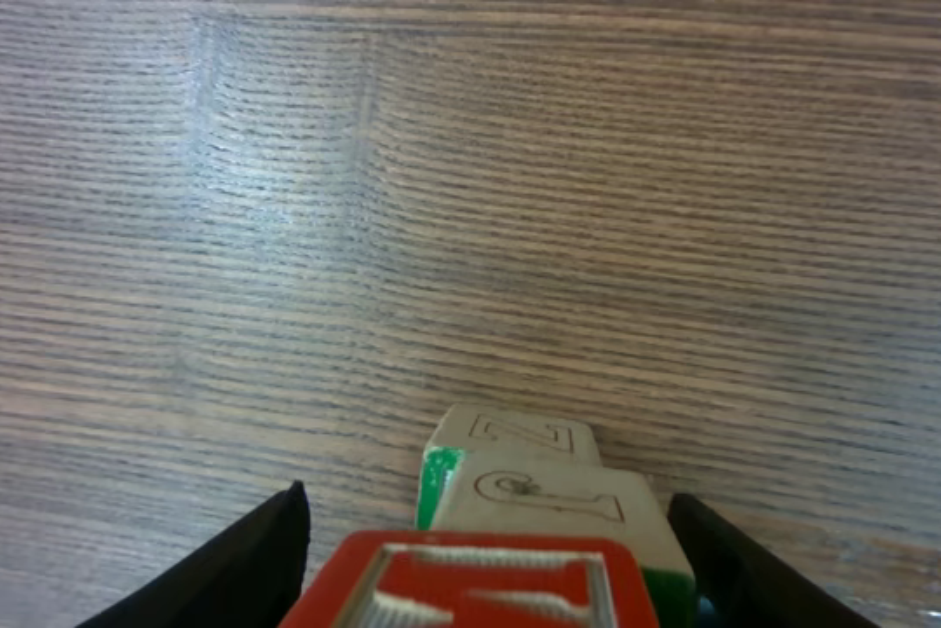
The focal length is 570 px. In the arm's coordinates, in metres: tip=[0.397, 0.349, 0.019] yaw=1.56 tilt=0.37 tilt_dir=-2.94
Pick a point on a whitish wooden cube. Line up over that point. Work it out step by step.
Whitish wooden cube: at (478, 428)
Going straight down, the gripper lands at: (497, 461)
Error right in the image ≈ -0.003 m
Error up in the image ≈ 0.011 m
Image right, in the arm's axes = (cos(yaw), sin(yaw)) = (cos(1.56), sin(1.56)) = (0.011, 1.000)
Image up, in the arm's axes = (-sin(yaw), cos(yaw)) = (-1.000, 0.011)
Move = error right * image right + error up * image up = -0.003 * (0.011, 1.000) + 0.011 * (-1.000, 0.011) = (-0.011, -0.003) m
Goal = tip + move = (0.397, 0.349) + (-0.011, -0.003) = (0.386, 0.346) m
Length of the move = sqrt((-0.011)^2 + (-0.003)^2) = 0.011 m
Lined up before the move (within 0.02 m)? 0.011 < 0.02, so yes
